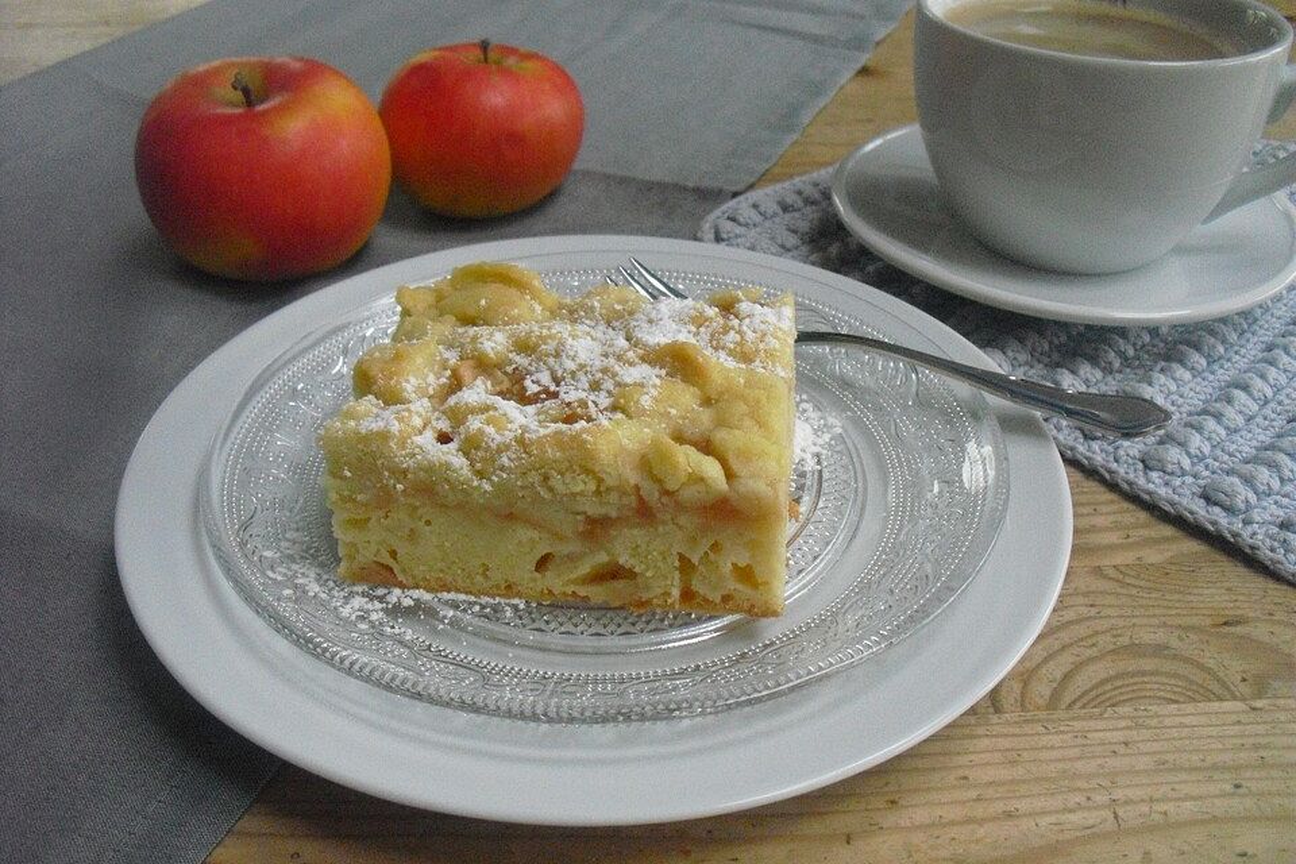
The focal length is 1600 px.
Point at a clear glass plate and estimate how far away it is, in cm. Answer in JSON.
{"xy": [627, 664], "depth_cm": 34.9}
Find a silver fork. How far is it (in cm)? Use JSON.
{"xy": [982, 378], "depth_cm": 41.5}
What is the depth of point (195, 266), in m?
0.51
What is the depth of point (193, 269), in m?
0.51
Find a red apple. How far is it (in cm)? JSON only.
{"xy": [262, 168], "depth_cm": 48.8}
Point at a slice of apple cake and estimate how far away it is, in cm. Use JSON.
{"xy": [569, 446], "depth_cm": 35.4}
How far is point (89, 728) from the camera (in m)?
0.34
